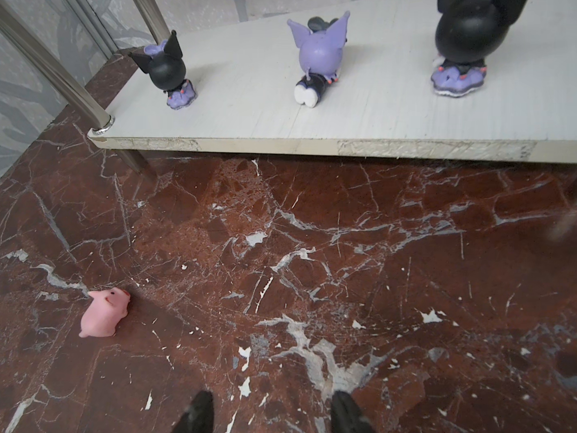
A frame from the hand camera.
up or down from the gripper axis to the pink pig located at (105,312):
down
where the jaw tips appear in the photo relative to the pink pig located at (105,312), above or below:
below
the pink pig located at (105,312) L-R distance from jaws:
left 151 mm
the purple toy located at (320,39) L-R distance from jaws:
right 38 mm
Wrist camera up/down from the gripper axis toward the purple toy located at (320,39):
up
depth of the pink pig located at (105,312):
252 mm
